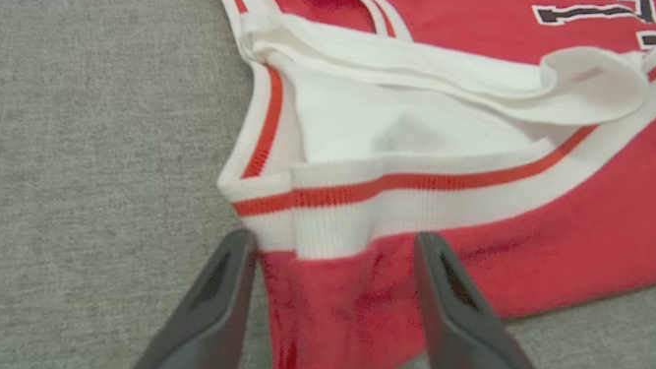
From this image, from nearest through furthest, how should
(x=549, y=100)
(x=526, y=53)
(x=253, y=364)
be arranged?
(x=253, y=364), (x=549, y=100), (x=526, y=53)

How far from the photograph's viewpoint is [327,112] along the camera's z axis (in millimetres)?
129

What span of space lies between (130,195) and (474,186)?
9.5cm

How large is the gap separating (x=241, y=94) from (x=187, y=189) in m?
0.042

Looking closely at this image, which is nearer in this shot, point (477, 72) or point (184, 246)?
point (184, 246)

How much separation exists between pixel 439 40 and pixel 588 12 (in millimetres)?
79

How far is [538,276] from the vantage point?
0.135m

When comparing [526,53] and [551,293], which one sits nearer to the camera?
[551,293]

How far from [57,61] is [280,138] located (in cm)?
8.9

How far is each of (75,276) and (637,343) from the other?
0.154 metres

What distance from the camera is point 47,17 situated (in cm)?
17.6

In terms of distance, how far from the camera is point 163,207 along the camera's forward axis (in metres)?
0.135

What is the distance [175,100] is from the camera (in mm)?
159

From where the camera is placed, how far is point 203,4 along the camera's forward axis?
0.191 metres

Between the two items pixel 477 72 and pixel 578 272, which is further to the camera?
pixel 477 72

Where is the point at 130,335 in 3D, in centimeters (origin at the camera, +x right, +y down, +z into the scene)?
(-4.8, 3.7, 11.4)

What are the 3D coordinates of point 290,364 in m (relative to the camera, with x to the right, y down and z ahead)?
(-0.009, 0.041, 0.107)

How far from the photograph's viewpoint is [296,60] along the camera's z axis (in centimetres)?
15.3

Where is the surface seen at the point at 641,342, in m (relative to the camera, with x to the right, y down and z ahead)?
(0.089, 0.045, 0.133)

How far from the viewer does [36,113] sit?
0.487 ft

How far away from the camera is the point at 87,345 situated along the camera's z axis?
0.111 m

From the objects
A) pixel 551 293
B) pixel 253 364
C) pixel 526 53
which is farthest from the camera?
pixel 526 53
